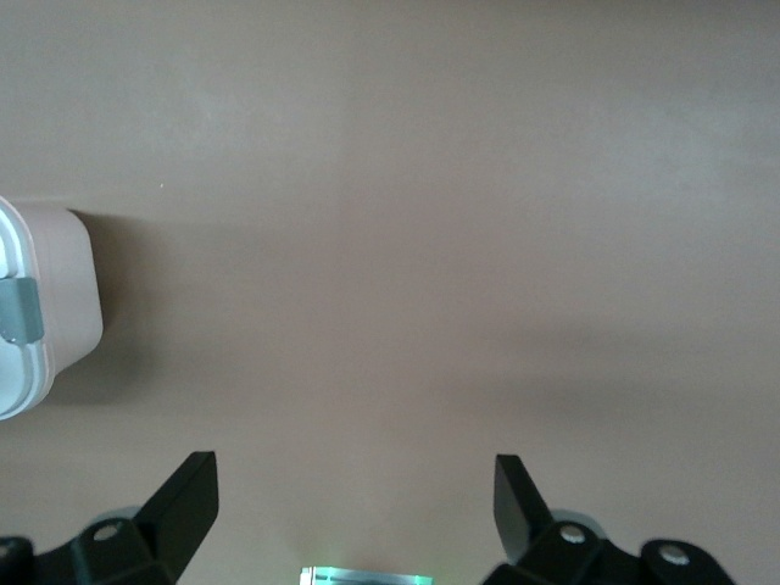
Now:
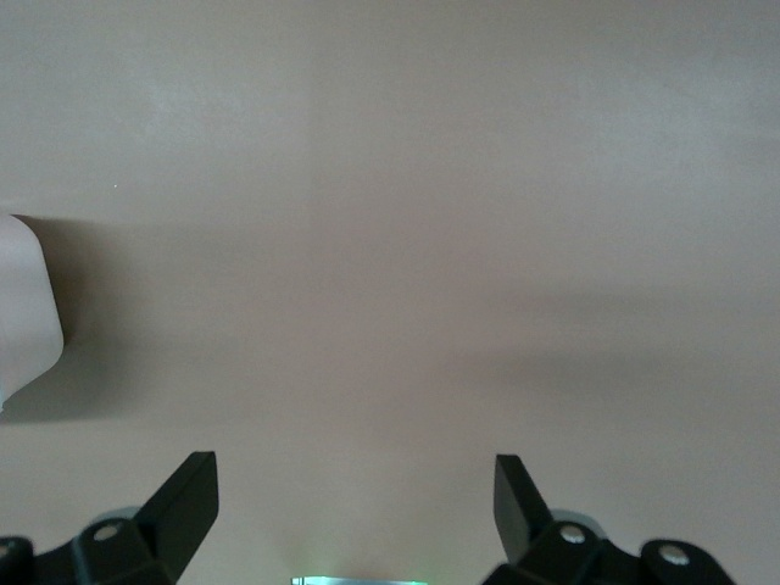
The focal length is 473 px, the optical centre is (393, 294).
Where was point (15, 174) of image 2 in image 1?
[71, 172]
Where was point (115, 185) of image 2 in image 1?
[161, 185]
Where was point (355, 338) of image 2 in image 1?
[375, 336]
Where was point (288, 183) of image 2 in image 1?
[320, 189]
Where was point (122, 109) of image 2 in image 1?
[173, 116]
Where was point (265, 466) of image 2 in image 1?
[282, 456]
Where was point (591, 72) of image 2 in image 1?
[601, 99]
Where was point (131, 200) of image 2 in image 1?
[174, 199]
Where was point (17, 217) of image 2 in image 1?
[72, 212]
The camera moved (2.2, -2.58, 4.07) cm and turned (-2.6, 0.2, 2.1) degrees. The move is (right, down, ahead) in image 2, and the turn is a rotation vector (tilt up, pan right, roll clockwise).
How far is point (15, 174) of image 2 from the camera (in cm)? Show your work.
Same point in image 1: (71, 172)
Lens distortion: small
Corrected for the turn = (71, 172) rotated by (2.6, -0.2, -2.1) degrees = (60, 161)
Parallax in x = 60 - 15 = 45 px
Pixels from centre = 60 - 393 = -333 px
Depth = (focal length * move right - pixels from centre * move ahead) / parallax = (473 * 2.2 - (-333) * 4.07) / 45 = (1040.6 - (-1355.31)) / 45 = 2395.91 / 45 = 53.2 cm
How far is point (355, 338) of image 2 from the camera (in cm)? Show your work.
Same point in image 1: (375, 336)
Lens distortion: small
Corrected for the turn = (375, 336) rotated by (2.6, -0.2, -2.1) degrees = (375, 315)
Parallax in y = 315 - 338 = -23 px
Pixels from centre = 315 - 294 = 21 px
Depth = (focal length * move down - pixels from centre * move ahead) / parallax = (473 * (-2.58) - 21 * 4.07) / (-23) = (-1220.34 - 85.47) / (-23) = -1305.81 / (-23) = 56.8 cm
